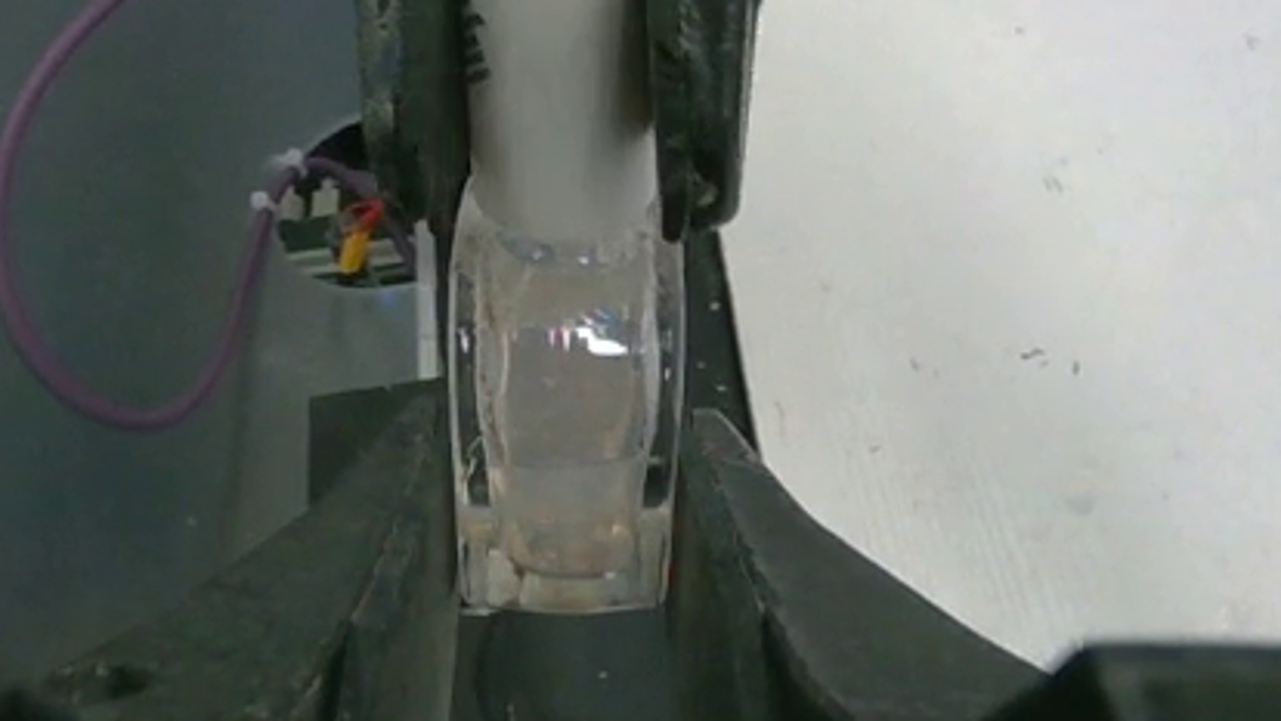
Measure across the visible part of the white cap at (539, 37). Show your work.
Real size ≈ 1.3 cm
Endpoints: (469, 40), (639, 33)
Size in the image = √((639 − 469)² + (40 − 33)²) = 170 px
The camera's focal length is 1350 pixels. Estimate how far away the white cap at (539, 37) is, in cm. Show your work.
Distance from the camera = focal length × real size ÷ size in the image = 1350 × 1.3 ÷ 170 = 10.3 cm
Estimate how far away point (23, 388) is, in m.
0.554
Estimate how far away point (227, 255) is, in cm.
58.1
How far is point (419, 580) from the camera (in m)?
0.103
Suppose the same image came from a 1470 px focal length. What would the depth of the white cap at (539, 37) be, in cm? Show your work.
Distance from the camera = focal length × real size ÷ size in the image = 1470 × 1.3 ÷ 170 = 11.2 cm
